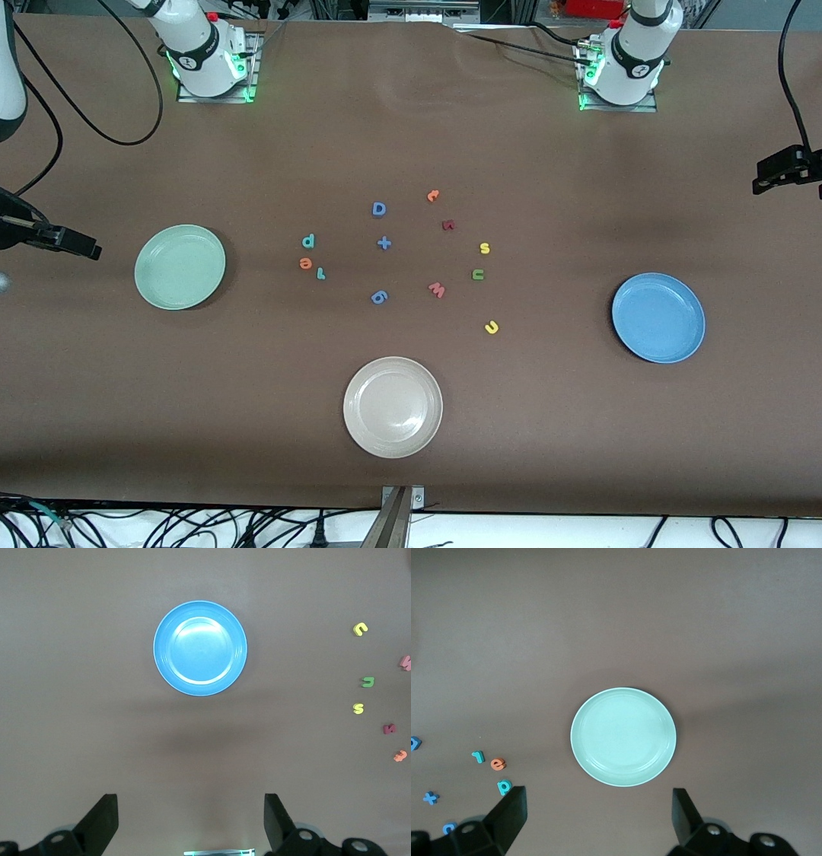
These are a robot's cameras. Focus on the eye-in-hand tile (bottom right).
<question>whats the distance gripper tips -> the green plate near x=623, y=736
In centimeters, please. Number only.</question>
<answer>32.3</answer>
